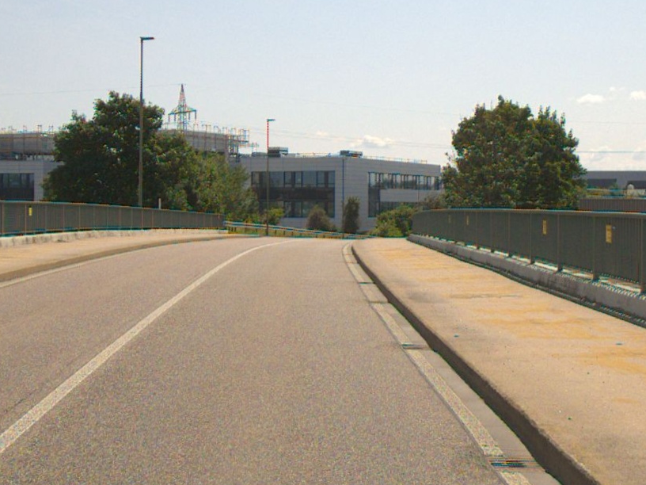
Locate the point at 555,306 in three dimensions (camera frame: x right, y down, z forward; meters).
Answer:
(2.95, 0.77, 16.32)

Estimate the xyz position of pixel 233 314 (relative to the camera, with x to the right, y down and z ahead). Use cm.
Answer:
(-117, 88, 1656)

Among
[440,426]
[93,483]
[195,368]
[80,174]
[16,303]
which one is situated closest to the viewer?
[93,483]

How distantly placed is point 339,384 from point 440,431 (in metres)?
2.10

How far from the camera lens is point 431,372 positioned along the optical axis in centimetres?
1121

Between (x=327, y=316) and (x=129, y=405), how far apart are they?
7.41 metres

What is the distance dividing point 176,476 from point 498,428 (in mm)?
2509

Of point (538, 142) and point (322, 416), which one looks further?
point (538, 142)

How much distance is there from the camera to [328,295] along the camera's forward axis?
19872mm

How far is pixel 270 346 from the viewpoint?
42.4ft

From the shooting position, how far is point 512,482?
6932 mm

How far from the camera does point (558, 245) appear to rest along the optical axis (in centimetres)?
2053

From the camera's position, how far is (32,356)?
11.9 meters

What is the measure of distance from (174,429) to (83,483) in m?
1.55

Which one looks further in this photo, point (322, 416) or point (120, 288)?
point (120, 288)

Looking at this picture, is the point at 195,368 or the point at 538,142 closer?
the point at 195,368

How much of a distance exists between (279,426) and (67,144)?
6934cm

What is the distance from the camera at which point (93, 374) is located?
10.7m

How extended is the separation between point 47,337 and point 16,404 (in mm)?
4326

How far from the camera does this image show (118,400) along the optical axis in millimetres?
9435

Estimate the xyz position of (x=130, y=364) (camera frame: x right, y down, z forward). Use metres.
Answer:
(-1.69, 1.02, 11.27)

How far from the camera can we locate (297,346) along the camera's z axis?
1296cm

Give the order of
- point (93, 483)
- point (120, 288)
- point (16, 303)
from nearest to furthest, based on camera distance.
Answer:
point (93, 483)
point (16, 303)
point (120, 288)
